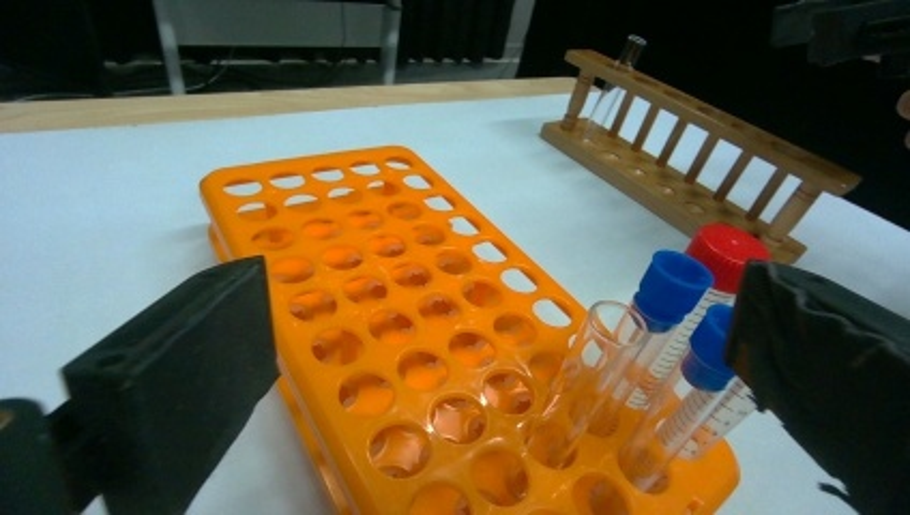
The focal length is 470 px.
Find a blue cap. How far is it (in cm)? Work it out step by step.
Position in the image: (707, 370)
Opposite edges: (708, 307), (708, 389)
Size in the image = 389 − 307 = 82 px
Actual size ≈ 2.2 cm
Depth = focal length × actual size ÷ size in the image = 470 × 2.2 ÷ 82 = 12.6 cm
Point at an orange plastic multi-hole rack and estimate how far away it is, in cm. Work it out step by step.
Position in the image: (428, 322)
Opposite edges: (326, 483), (536, 265)
Size in the image = √((536 − 326)² + (483 − 265)²) = 303 px
Actual size ≈ 12.9 cm
Depth = focal length × actual size ÷ size in the image = 470 × 12.9 ÷ 303 = 20.0 cm
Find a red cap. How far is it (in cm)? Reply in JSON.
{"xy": [724, 245], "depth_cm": 13.2}
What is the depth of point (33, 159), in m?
0.293
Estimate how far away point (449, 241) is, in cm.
22.8
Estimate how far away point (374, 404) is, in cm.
15.8
